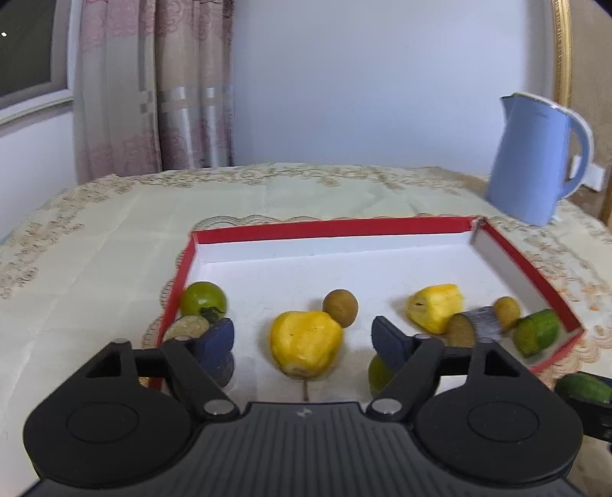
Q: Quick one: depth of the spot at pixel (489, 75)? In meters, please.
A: Somewhere near 0.711 meters.
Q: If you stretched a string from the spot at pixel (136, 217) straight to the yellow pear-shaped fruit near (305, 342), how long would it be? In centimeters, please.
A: That's roughly 31.0 centimeters.
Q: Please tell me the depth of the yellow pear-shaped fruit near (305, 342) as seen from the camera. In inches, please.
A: Around 6.3 inches.
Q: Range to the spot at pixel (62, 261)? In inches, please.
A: 9.9 inches or so.
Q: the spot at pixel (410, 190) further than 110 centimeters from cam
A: No
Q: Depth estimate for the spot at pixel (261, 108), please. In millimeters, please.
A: About 1076 millimeters from the camera.
